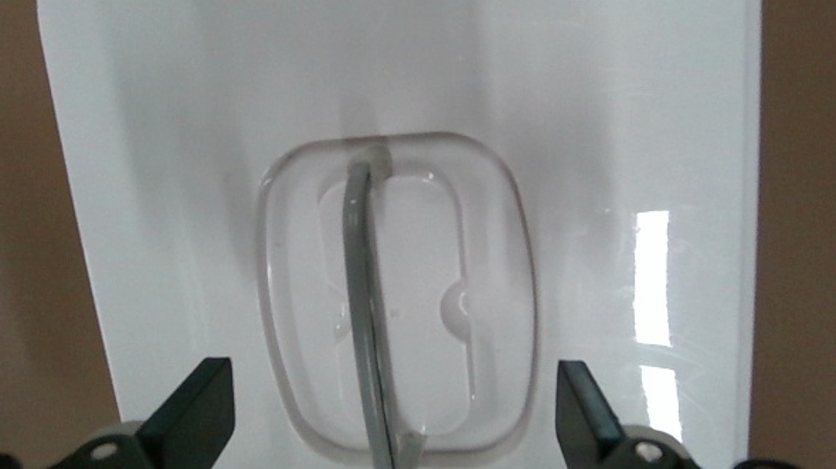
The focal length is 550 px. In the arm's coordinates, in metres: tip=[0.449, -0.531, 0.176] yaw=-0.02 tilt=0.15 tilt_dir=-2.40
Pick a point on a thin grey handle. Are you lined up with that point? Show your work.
Thin grey handle: at (394, 448)
Where the gripper would land: (395, 389)
Offset right in the image ≈ -0.001 m
Offset up in the image ≈ -0.022 m
Image right, in the arm's axes = (cos(yaw), sin(yaw)) = (cos(-0.02), sin(-0.02)) = (1.000, -0.020)
Image up, in the arm's axes = (-sin(yaw), cos(yaw)) = (0.020, 1.000)
Move = offset right × image right + offset up × image up = -0.001 × (1.000, -0.020) + (-0.022) × (0.020, 1.000) = (-0.001, -0.022) m
Goal = tip + move = (0.449, -0.531) + (-0.001, -0.022) = (0.448, -0.553) m
Length of the move = √((-0.001)² + (-0.022)²) = 0.022 m
Lined up (within 0.02 m)? 0.022 ≥ 0.02, so no
